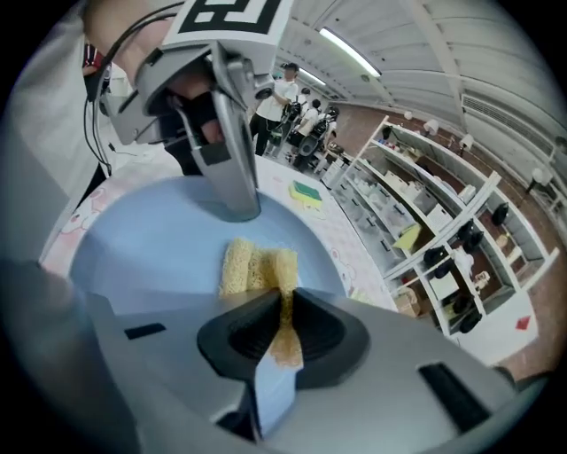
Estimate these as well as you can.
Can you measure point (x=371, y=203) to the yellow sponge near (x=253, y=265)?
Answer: 2.20 m
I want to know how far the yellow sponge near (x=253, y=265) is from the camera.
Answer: 0.12 m
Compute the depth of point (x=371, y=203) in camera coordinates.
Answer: 1.85 m
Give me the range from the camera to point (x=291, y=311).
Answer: 0.10 m
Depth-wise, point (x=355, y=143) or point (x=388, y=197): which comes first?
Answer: point (x=388, y=197)
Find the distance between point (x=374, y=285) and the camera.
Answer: 0.26 m
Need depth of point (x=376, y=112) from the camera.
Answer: 2.48 m
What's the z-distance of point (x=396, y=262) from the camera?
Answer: 1.34 m
